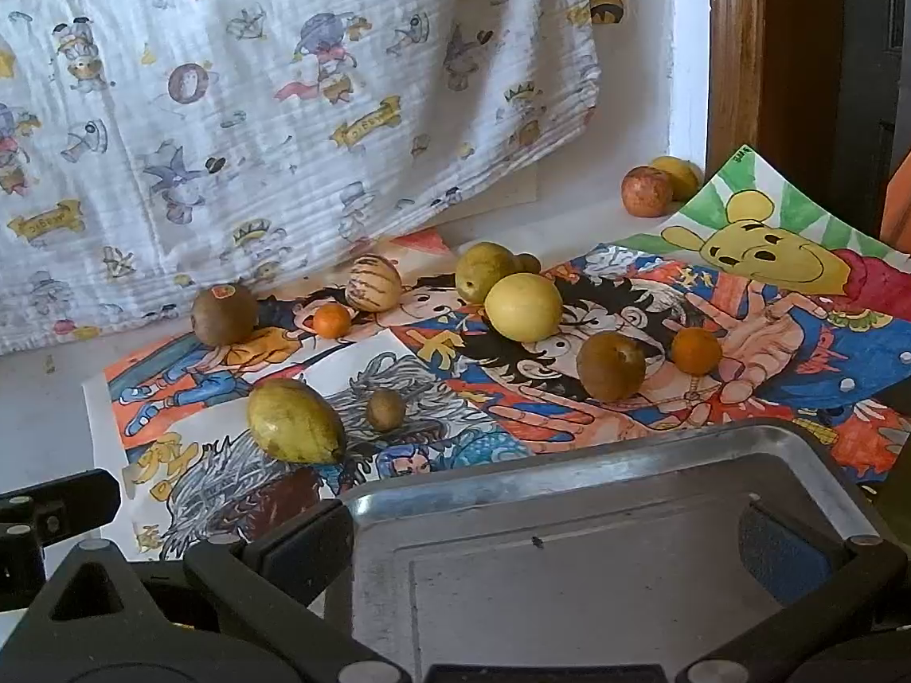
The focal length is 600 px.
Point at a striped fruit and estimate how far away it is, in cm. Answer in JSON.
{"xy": [372, 289], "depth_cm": 51.2}
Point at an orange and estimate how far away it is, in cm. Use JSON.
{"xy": [695, 349], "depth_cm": 43.1}
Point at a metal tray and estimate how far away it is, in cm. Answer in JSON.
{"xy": [607, 555], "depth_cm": 30.7}
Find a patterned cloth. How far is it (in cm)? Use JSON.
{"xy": [195, 52], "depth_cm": 37.4}
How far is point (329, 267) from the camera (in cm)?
56.0
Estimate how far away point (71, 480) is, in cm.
14.3
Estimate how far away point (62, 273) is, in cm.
39.2
